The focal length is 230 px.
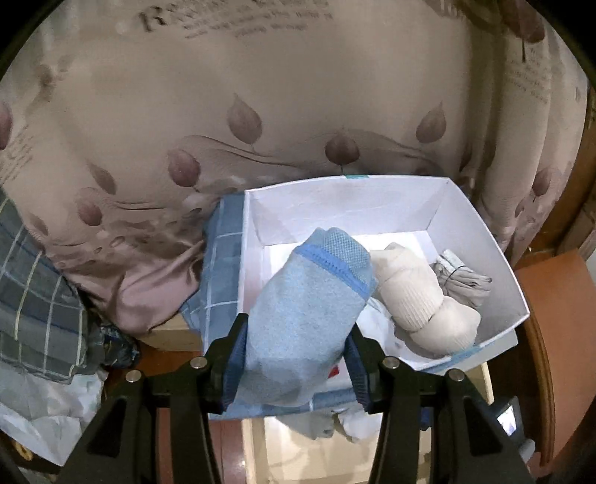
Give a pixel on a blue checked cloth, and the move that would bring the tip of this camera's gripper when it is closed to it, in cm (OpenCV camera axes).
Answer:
(220, 257), offset (-11.7, -3.3, 21.9)

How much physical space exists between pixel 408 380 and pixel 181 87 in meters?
0.360

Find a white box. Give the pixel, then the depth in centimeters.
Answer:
(477, 221), 22.3 centimeters

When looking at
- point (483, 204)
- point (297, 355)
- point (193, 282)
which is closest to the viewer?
point (297, 355)

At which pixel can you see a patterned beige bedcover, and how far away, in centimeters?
(261, 93), 24.4 centimeters

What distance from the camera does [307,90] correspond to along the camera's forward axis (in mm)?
239

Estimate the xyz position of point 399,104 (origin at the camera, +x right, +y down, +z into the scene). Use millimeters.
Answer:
(148, -213, 244)

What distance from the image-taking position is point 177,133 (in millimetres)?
285

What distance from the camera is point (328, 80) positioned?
224 millimetres

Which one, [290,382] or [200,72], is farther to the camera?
[200,72]

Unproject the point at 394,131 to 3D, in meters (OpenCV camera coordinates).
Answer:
(0.154, -0.192, 0.290)

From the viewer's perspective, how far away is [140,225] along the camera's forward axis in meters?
0.419

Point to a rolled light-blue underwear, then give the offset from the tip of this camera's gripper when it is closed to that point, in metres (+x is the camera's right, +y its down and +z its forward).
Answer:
(306, 298), offset (0.005, -0.017, -0.036)

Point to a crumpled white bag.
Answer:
[45, 424]

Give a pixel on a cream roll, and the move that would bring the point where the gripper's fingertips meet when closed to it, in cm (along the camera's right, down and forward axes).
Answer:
(421,302), offset (12.9, 1.2, 7.4)

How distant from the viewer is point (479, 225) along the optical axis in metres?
0.219

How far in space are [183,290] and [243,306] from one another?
434 mm

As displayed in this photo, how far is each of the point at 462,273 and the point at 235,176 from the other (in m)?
0.406

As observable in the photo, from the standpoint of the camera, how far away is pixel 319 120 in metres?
0.284

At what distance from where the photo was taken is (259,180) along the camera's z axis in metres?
0.417

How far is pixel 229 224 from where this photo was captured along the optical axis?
0.393 metres

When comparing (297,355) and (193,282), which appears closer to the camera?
(297,355)

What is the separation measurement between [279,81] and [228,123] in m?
0.103
